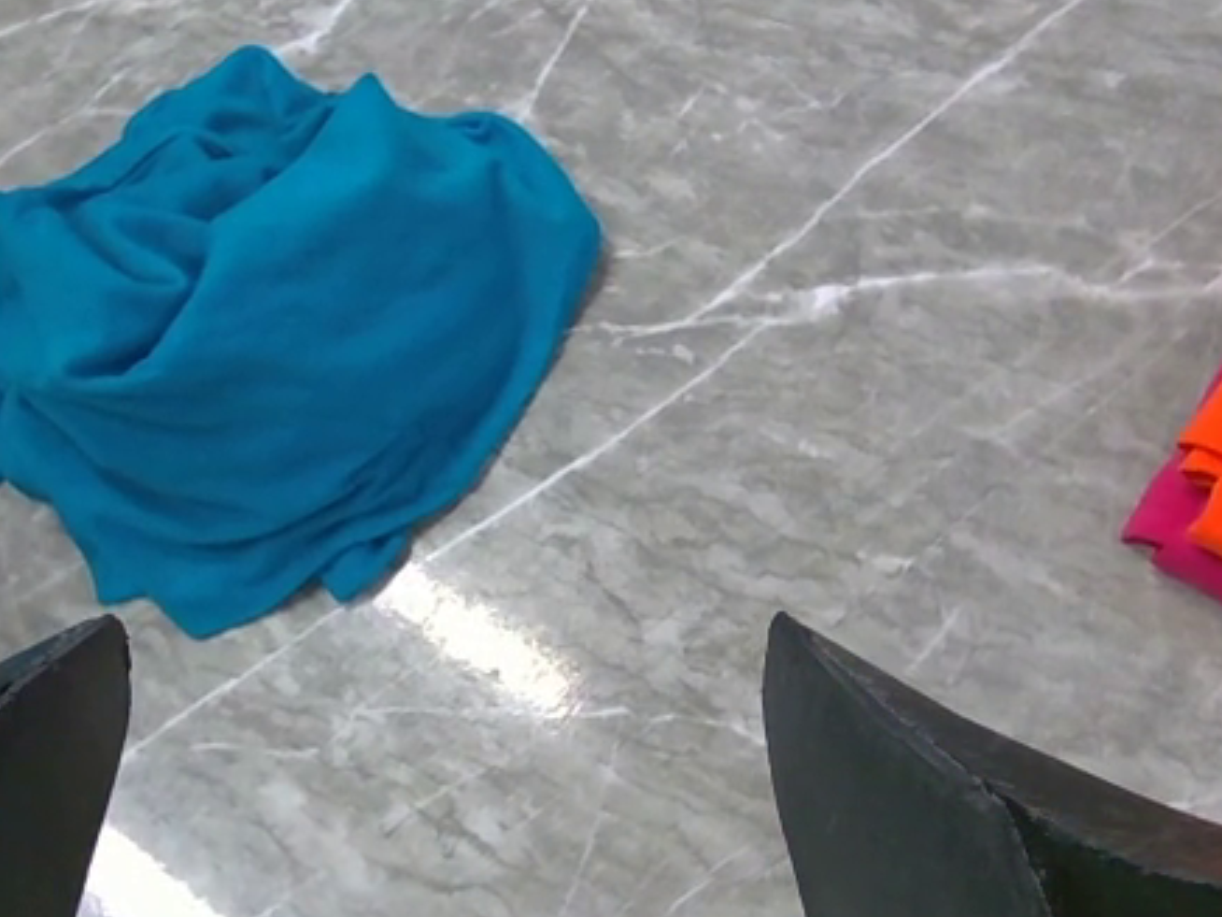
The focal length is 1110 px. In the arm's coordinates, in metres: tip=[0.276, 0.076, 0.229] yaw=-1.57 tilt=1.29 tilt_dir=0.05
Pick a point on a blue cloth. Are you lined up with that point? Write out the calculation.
Blue cloth: pixel (253, 340)
Where the gripper would land, going straight down: (599, 845)
Error right in the picture ≈ -0.093 m
Error up in the picture ≈ 0.143 m
Picture right, in the arm's axes = (cos(yaw), sin(yaw)) = (cos(-1.57), sin(-1.57)) = (0.001, -1.000)
Picture up, in the arm's axes = (-sin(yaw), cos(yaw)) = (1.000, 0.001)
Move = error right × picture right + error up × picture up = -0.093 × (0.001, -1.000) + 0.143 × (1.000, 0.001) = (0.143, 0.093) m
Goal = tip + move = (0.276, 0.076) + (0.143, 0.093) = (0.419, 0.169) m
Length of the move = √(0.143² + 0.093²) = 0.171 m
Lined up (within 0.02 m)? 0.171 ≥ 0.02, so no
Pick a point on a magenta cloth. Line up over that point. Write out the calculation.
Magenta cloth: pixel (1170, 503)
Where the gripper would land, going straight down: (599, 845)
Error right in the picture ≈ 0.183 m
Error up in the picture ≈ 0.097 m
Picture right, in the arm's axes = (cos(yaw), sin(yaw)) = (cos(-1.57), sin(-1.57)) = (0.001, -1.000)
Picture up, in the arm's axes = (-sin(yaw), cos(yaw)) = (1.000, 0.001)
Move = error right × picture right + error up × picture up = 0.183 × (0.001, -1.000) + 0.097 × (1.000, 0.001) = (0.097, -0.183) m
Goal = tip + move = (0.276, 0.076) + (0.097, -0.183) = (0.373, -0.107) m
Length of the move = √(0.097² + (-0.183)²) = 0.207 m
Lined up before the move (within 0.02 m)? 0.207 ≥ 0.02, so no
